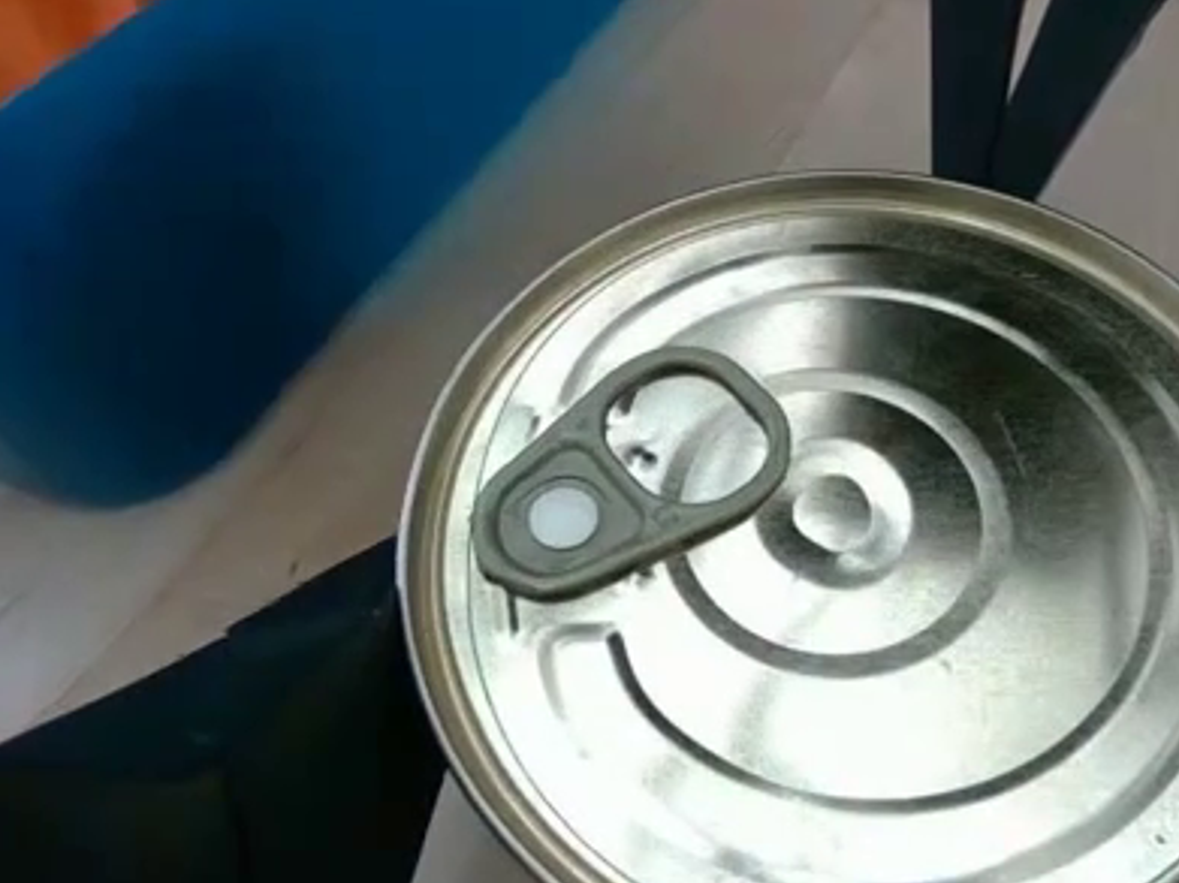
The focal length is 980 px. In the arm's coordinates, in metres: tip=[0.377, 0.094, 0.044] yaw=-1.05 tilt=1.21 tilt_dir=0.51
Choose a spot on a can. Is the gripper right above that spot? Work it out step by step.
Can: at (866, 562)
Going straight down, the gripper lands at: (815, 559)
Error right in the picture: about 0.002 m
Error up in the picture: about -0.017 m
Picture right, in the arm's axes = (cos(yaw), sin(yaw)) = (cos(-1.05), sin(-1.05)) = (0.498, -0.867)
Picture up, in the arm's axes = (-sin(yaw), cos(yaw)) = (0.867, 0.498)
Move = error right * picture right + error up * picture up = 0.002 * (0.498, -0.867) + (-0.017) * (0.867, 0.498) = (-0.014, -0.010) m
Goal = tip + move = (0.377, 0.094) + (-0.014, -0.010) = (0.363, 0.084) m
Distance to move = sqrt((-0.014)^2 + (-0.010)^2) = 0.017 m
Lined up (within 0.02 m)? 0.017 < 0.02, so yes
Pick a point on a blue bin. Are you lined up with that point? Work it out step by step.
Blue bin: at (203, 170)
Going straight down, the gripper lands at: (815, 559)
Error right in the picture: about -0.086 m
Error up in the picture: about 0.057 m
Picture right, in the arm's axes = (cos(yaw), sin(yaw)) = (cos(-1.05), sin(-1.05)) = (0.498, -0.867)
Picture up, in the arm's axes = (-sin(yaw), cos(yaw)) = (0.867, 0.498)
Move = error right * picture right + error up * picture up = -0.086 * (0.498, -0.867) + 0.057 * (0.867, 0.498) = (0.007, 0.103) m
Goal = tip + move = (0.377, 0.094) + (0.007, 0.103) = (0.384, 0.197) m
Distance to move = sqrt(0.007^2 + 0.103^2) = 0.103 m
Lined up (within 0.02 m)? 0.103 >= 0.02, so no
